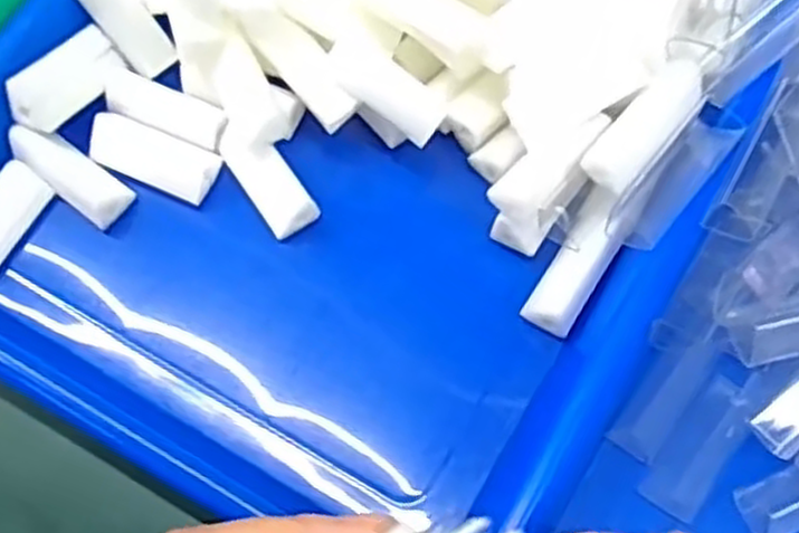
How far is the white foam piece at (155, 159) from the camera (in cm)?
31.3
